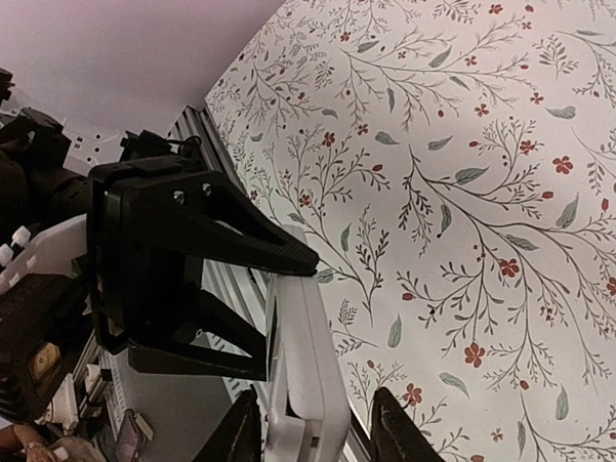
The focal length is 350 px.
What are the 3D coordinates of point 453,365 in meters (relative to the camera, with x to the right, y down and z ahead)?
(0.117, 0.108, 0.251)

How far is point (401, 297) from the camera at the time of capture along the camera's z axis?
29.6 cm

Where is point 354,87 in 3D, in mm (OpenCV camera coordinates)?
(55, -172, 393)

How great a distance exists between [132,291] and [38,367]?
0.223 ft

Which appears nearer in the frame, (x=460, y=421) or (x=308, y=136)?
(x=460, y=421)

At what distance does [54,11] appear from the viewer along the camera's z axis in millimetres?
428

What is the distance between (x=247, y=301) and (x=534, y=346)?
31.9 cm

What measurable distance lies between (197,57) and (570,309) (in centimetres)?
72.1

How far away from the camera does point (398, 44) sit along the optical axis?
365mm

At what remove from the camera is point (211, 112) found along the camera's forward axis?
609 mm

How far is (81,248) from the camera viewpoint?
140 mm

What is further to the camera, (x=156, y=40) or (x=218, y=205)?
(x=156, y=40)

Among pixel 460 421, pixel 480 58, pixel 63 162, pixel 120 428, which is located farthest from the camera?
pixel 120 428

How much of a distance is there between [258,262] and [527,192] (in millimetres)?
229

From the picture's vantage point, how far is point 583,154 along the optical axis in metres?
0.216

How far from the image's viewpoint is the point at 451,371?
0.250 metres

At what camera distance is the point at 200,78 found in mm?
662

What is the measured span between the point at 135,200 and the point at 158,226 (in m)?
0.014

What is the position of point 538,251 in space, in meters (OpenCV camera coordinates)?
(0.177, 0.017, 0.229)

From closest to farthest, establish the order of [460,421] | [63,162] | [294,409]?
1. [294,409]
2. [63,162]
3. [460,421]

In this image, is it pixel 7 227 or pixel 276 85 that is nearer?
pixel 7 227

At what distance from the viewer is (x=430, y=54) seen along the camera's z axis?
33.2 cm

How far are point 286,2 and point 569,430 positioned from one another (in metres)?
0.728
